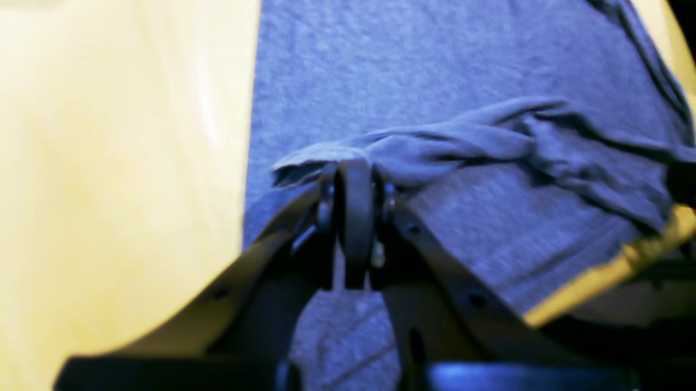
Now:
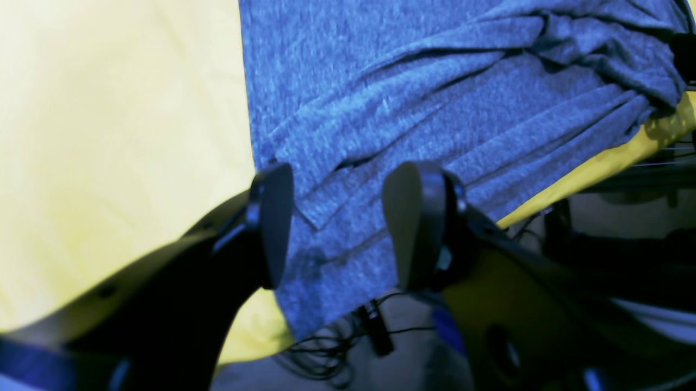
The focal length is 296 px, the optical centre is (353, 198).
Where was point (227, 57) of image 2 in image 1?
[225, 169]
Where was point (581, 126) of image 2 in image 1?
[566, 251]
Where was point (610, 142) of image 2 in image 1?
[596, 266]
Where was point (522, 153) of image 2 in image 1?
[509, 278]
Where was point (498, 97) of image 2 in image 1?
[484, 215]
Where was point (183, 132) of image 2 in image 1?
[168, 241]
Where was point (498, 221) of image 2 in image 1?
hidden
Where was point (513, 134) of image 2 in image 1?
[500, 258]
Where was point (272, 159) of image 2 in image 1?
hidden
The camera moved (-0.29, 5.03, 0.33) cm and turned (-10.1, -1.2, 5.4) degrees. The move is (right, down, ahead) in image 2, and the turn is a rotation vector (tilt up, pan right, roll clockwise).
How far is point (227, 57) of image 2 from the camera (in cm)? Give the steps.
In image 1: (225, 169)
Lens distortion: small
Corrected for the turn = (225, 169) rotated by (10.1, 1.2, -5.4) degrees = (224, 128)
Disparity in y = 128 − 57 = 71 px
Pixels from centre = 128 − 198 = -70 px
Depth = (focal length × move down − pixels from centre × move ahead) ÷ disparity = (296 × 5.03 − (-70) × 0.33) ÷ 71 = (1488.88 − (-23.1)) ÷ 71 = 1511.98 ÷ 71 = 21.3 cm
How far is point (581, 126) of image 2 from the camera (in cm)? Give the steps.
In image 1: (566, 251)
Lens distortion: small
Corrected for the turn = (566, 251) rotated by (10.1, 1.2, -5.4) degrees = (575, 178)
Disparity in y = 178 − 126 = 52 px
Pixels from centre = 178 − 198 = -20 px
Depth = (focal length × move down − pixels from centre × move ahead) ÷ disparity = (296 × 5.03 − (-20) × 0.33) ÷ 52 = (1488.88 − (-6.6)) ÷ 52 = 1495.48 ÷ 52 = 28.8 cm
